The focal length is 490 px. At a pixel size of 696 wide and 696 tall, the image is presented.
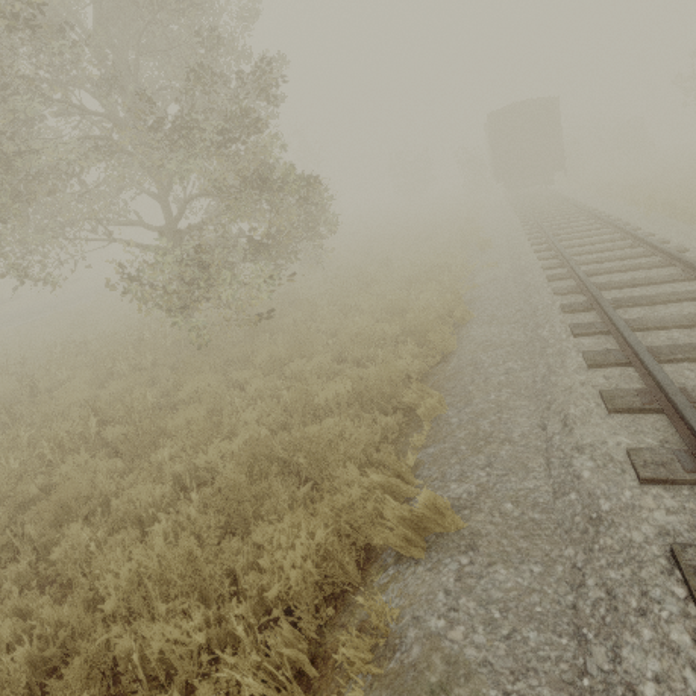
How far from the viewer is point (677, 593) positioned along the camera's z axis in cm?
284

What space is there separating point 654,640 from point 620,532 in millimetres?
760

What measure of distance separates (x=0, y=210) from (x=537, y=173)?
24730 mm

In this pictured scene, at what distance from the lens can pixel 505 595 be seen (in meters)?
3.19

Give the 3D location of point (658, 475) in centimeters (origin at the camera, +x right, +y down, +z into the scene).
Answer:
(214, 86, 365)

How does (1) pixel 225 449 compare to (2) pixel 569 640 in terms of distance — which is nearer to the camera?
(2) pixel 569 640

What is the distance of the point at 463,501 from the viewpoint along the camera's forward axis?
4.08m

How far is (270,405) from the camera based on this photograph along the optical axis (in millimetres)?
6475

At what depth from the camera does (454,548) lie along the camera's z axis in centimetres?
363

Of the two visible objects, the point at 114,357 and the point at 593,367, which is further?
the point at 114,357

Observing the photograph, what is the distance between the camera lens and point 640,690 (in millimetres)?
2472

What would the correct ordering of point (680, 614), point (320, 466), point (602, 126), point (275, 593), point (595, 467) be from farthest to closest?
1. point (602, 126)
2. point (320, 466)
3. point (595, 467)
4. point (275, 593)
5. point (680, 614)

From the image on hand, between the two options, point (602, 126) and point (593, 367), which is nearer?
point (593, 367)

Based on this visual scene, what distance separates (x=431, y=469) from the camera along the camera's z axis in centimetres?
474

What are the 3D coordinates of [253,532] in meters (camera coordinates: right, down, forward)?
(-0.86, 1.64, 4.52)

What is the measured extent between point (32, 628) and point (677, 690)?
4.49m

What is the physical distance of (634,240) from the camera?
10.9 meters

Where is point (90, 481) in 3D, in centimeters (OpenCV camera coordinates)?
(-307, 155, 574)

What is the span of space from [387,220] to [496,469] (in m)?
33.6

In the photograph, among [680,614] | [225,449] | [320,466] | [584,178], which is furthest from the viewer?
[584,178]

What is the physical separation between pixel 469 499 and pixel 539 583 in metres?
0.90

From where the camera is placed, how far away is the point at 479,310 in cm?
895
